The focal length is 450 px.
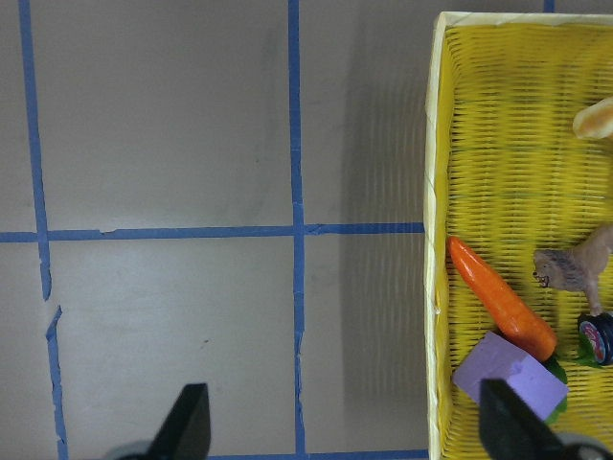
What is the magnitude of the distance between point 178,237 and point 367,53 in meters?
0.242

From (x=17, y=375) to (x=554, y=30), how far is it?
57.3 cm

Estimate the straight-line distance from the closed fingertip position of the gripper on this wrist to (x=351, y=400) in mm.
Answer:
307

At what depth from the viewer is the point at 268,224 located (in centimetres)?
41.9

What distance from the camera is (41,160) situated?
1.333ft

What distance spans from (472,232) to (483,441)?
0.977 feet

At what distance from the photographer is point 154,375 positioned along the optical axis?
0.438 metres

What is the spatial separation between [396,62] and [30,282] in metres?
0.399

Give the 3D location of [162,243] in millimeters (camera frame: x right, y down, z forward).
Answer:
(-137, 12, 419)

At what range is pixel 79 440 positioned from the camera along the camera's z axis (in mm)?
446

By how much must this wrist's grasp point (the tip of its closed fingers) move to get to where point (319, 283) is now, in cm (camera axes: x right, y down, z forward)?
(-0.1, -0.8, 26.7)

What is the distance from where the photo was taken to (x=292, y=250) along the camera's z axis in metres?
0.423

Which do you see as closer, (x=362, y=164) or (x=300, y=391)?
(x=362, y=164)

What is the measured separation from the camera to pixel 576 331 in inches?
17.10

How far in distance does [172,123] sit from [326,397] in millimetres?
302

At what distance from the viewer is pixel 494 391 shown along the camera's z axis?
135mm

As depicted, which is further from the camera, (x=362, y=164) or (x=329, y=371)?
(x=329, y=371)

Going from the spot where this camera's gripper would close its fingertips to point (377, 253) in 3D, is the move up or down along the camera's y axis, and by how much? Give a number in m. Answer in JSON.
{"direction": "up", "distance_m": 0.037}

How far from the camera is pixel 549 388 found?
375 millimetres

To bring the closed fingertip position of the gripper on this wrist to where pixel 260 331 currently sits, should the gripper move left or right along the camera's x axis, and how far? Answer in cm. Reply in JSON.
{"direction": "left", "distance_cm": 5.9}

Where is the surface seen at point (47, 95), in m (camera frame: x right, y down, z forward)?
(-0.234, -0.122, 0.398)

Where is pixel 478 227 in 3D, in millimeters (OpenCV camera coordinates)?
(160, -4, 417)

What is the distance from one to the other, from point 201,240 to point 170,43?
17.8cm

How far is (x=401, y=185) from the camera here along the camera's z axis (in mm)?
416

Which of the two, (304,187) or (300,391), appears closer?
(304,187)
